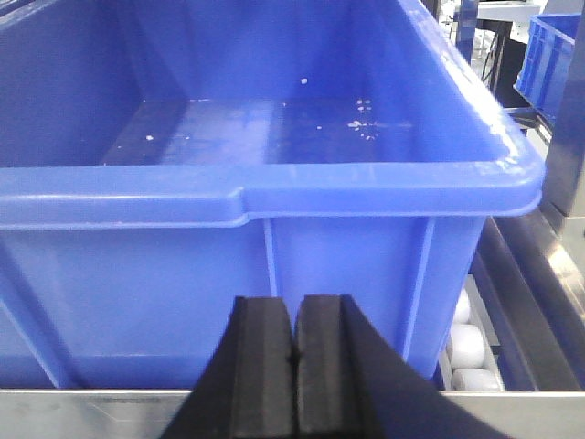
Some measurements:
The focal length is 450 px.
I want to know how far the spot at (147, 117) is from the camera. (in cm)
Around 60.2 centimetres
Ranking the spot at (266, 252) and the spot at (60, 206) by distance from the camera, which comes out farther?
The spot at (266, 252)
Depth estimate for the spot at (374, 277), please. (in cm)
Around 22.2 centimetres
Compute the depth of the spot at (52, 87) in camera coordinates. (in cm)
Around 42.1 centimetres
